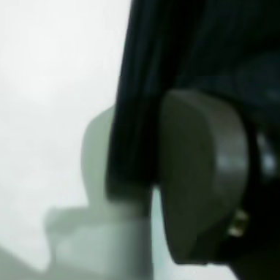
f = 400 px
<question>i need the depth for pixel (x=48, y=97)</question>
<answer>approx. 5 inches</answer>
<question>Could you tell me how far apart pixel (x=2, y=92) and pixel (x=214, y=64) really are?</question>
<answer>approx. 3 inches</answer>
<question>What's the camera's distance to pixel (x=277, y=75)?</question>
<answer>approx. 6 inches</answer>
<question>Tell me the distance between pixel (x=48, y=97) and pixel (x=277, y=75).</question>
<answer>approx. 3 inches</answer>
